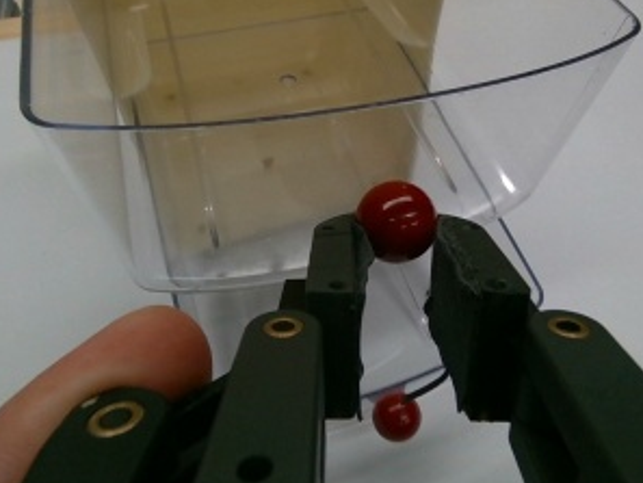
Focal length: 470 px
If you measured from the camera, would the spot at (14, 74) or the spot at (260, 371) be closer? The spot at (260, 371).
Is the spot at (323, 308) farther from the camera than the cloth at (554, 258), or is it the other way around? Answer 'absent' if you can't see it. absent
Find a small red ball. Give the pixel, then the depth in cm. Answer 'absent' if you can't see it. (395, 217), 11 centimeters
